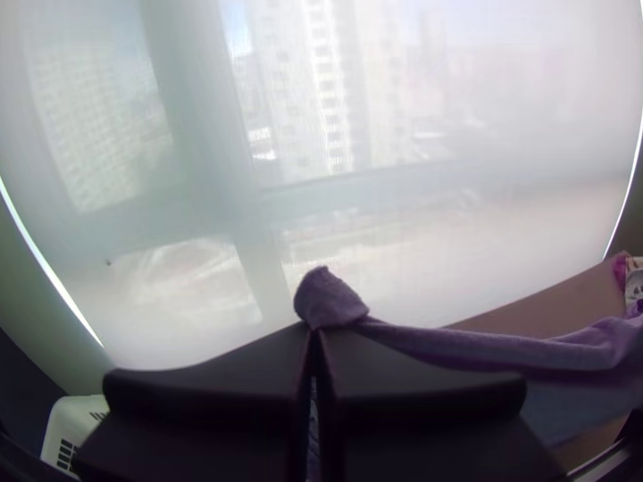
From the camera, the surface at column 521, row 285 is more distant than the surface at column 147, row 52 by 45.6 centimetres.
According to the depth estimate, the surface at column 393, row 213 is 68.7 centimetres from the camera.
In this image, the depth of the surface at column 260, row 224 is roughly 64.7 centimetres.
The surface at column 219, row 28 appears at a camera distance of 41.4 centimetres.
